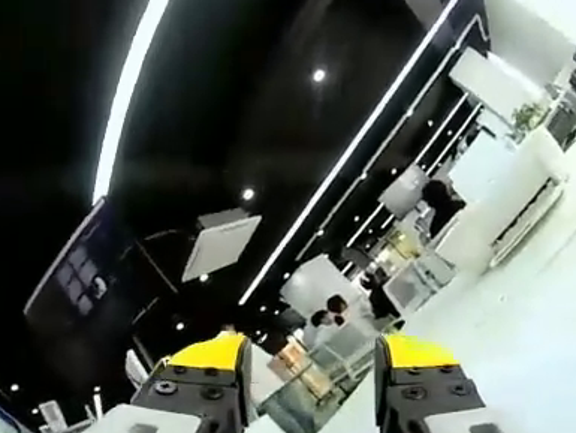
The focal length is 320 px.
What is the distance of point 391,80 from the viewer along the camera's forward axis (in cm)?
381.0

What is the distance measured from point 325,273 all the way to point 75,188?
5.01 meters

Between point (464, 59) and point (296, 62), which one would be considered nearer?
point (296, 62)

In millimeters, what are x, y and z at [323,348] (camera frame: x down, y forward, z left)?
(1349, 3011, -347)

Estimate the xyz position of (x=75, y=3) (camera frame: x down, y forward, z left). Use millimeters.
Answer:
(-1236, 1248, 1325)

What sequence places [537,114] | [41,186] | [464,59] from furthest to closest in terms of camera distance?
[464,59]
[537,114]
[41,186]

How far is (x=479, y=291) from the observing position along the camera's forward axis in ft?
1.99

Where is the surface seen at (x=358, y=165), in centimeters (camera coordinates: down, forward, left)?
(-87.5, 530.0, -121.0)

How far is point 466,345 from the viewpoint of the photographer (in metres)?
0.43

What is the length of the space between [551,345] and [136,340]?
0.96 meters

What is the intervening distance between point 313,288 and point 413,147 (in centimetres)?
351.7

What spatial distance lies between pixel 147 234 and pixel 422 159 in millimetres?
5192

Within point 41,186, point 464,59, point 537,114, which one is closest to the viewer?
point 41,186

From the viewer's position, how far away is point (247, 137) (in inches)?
123.22

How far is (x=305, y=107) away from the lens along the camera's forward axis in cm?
332.0

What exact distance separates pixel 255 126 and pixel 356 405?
9.273 ft

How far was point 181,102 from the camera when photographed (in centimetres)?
234.3

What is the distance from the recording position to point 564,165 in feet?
1.70

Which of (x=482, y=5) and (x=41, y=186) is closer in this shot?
(x=41, y=186)

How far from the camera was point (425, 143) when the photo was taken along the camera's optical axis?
5.83 metres

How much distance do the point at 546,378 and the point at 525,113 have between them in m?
3.77

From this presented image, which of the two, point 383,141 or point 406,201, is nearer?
point 406,201

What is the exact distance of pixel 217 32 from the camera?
81.03 inches
